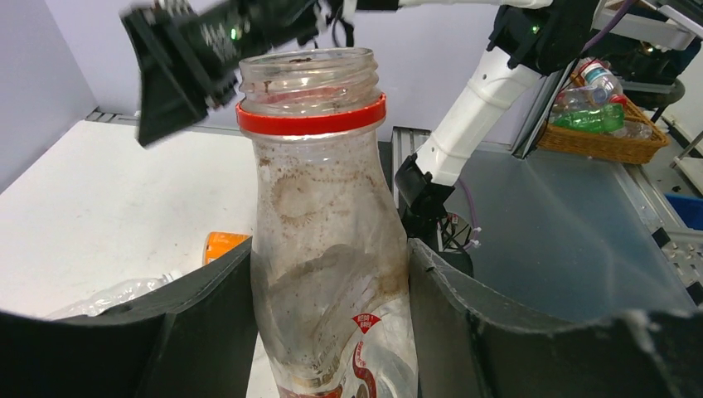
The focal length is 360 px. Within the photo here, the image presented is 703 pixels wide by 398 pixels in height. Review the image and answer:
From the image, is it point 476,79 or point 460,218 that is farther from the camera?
point 460,218

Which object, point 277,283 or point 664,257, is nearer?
point 277,283

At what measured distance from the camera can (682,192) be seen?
1998 mm

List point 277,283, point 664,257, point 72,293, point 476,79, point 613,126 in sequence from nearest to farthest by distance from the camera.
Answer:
1. point 277,283
2. point 476,79
3. point 72,293
4. point 664,257
5. point 613,126

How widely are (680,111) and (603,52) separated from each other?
1.834 meters

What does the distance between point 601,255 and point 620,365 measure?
2.472 feet

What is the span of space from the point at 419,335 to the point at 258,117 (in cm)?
8.9

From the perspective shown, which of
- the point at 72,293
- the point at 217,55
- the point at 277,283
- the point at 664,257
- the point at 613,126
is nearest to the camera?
the point at 277,283

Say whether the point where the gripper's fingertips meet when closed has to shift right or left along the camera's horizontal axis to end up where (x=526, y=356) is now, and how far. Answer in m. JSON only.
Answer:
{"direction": "right", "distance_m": 0.030}

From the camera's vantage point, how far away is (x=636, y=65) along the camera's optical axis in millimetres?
1124

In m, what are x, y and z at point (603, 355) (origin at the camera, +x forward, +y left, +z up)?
(0.039, -0.028, -0.017)

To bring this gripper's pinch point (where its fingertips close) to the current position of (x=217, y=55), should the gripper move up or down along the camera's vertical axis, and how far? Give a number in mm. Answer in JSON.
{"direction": "up", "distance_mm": 143}

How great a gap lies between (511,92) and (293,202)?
0.437 m

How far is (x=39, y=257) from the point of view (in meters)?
0.576

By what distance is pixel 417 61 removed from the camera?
74.3cm

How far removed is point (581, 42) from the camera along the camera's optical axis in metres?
0.405

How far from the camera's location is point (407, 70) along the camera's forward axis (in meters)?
0.759

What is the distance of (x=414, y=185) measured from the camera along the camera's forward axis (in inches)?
21.57

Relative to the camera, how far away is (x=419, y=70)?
75.7 centimetres

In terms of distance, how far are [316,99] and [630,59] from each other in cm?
142.7

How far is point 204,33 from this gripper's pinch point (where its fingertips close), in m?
0.246

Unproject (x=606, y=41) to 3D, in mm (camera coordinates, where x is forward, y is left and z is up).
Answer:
(1086, -787, 495)

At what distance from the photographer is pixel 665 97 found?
3.955 feet

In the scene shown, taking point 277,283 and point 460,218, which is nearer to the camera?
point 277,283

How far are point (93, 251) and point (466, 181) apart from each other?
70.7cm

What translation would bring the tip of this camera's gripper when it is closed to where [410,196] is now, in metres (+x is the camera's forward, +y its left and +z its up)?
(0.405, -0.100, 0.027)

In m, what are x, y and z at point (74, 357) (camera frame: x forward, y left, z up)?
(0.050, 0.039, -0.022)
